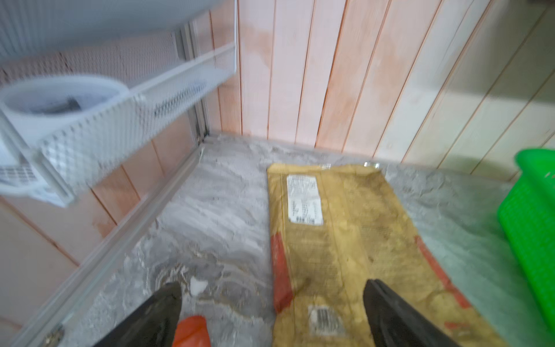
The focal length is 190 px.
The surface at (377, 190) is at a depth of 319 mm.
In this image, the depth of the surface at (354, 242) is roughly 252 mm.
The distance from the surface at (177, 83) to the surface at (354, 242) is 284 mm.
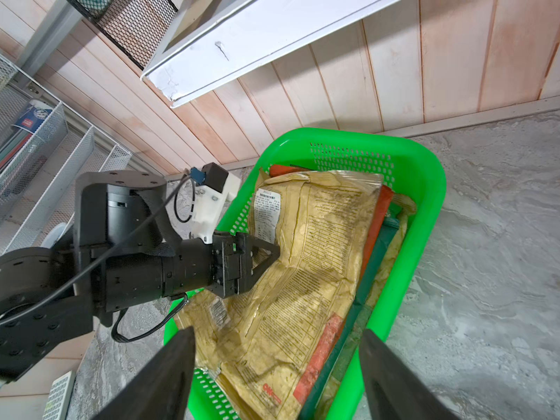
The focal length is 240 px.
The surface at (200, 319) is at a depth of 310 mm.
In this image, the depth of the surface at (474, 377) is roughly 240 mm.
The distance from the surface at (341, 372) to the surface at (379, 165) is 240 mm.
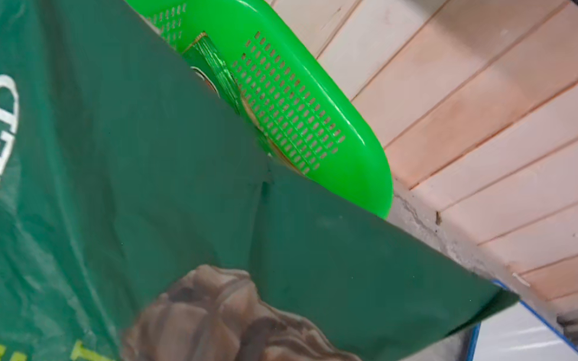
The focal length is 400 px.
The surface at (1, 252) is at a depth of 102 mm.
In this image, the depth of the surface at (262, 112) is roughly 422 mm.
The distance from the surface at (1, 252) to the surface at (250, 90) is 335 mm.
